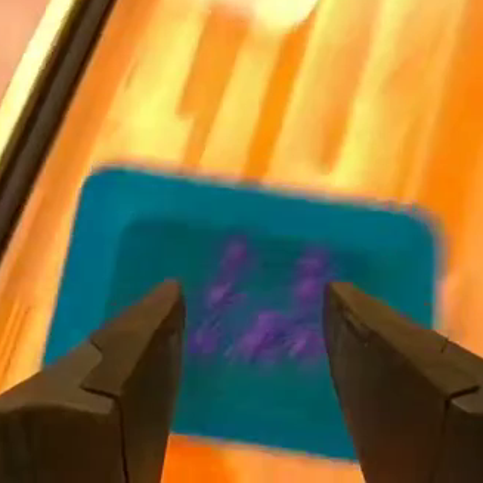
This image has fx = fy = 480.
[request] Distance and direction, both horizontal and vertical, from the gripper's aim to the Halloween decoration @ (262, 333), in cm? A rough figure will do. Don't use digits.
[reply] Right two centimetres / down eleven centimetres
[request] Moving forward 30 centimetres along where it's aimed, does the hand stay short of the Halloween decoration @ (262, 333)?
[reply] No
